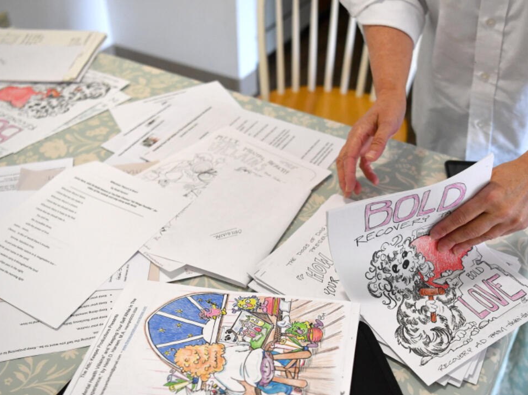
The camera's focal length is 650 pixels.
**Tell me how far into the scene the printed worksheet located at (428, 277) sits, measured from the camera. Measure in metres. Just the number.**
0.851

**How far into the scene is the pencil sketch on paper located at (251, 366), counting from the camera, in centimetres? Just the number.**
75.0

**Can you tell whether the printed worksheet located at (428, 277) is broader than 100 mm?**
yes

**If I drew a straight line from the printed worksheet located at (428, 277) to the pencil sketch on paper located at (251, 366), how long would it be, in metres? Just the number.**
0.263

